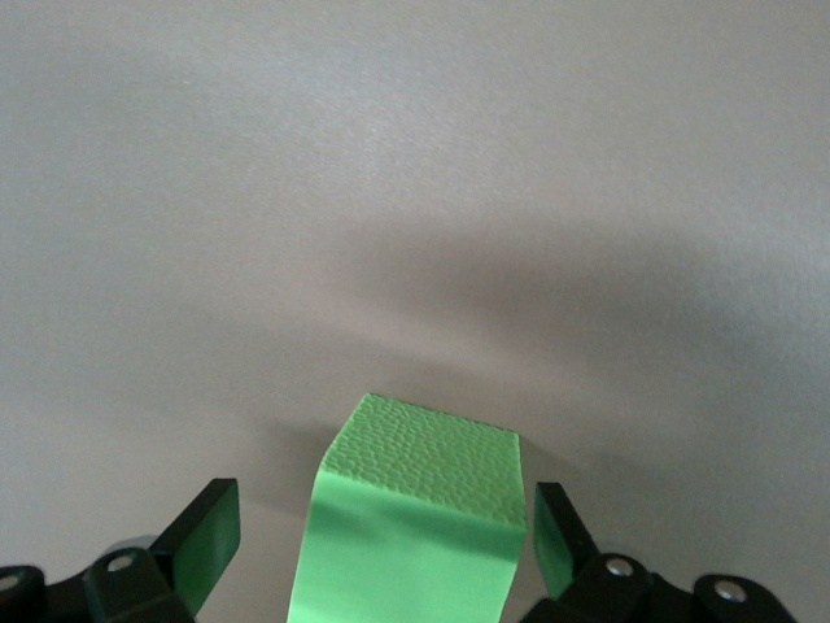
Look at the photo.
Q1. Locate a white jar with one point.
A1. This photo doesn't show any white jar.

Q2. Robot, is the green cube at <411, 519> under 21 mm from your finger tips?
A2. nope

